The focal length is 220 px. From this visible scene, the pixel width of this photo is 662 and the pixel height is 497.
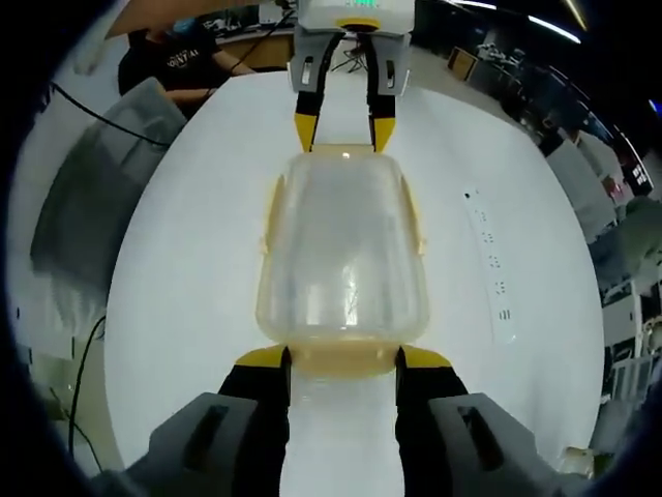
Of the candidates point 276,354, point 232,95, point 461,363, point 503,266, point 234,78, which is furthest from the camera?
point 234,78

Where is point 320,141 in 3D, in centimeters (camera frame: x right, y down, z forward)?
(-3.4, -19.2, 34.5)

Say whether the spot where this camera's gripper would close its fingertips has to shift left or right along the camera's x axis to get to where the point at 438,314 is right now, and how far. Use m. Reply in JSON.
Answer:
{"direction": "right", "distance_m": 0.109}

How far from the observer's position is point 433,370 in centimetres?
8.0

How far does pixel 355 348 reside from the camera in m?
0.11

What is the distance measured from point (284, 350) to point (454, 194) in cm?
35.2

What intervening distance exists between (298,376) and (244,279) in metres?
0.12

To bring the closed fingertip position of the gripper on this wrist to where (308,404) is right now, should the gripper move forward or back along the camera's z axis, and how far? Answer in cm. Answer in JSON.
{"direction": "forward", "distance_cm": 5.9}

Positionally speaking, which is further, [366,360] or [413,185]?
[413,185]

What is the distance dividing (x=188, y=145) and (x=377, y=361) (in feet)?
1.57

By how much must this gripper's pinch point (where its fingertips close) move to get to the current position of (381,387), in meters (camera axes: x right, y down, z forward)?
(0.034, 0.091, 0.073)

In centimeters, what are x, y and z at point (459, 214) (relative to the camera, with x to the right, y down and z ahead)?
(19.2, -6.0, 31.0)

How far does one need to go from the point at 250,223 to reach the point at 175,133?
1.195 feet

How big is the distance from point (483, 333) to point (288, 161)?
1.257 ft

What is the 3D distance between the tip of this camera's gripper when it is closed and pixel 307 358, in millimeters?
34

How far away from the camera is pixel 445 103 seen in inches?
20.30

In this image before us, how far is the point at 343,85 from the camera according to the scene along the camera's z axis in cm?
46.9

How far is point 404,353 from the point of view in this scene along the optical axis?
97mm

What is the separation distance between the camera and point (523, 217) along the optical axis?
33.9cm

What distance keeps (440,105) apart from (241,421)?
29.34 inches

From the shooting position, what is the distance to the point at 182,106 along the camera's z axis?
522 millimetres

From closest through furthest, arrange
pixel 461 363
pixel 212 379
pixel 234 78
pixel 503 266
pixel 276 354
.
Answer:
pixel 276 354
pixel 212 379
pixel 461 363
pixel 503 266
pixel 234 78

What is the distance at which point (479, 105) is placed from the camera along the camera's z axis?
248.3cm

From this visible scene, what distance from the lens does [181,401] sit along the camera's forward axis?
6.35 inches

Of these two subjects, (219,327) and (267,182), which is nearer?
(219,327)

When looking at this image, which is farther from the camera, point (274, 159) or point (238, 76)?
point (238, 76)

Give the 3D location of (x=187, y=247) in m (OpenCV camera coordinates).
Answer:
(-0.203, -0.006, 0.242)
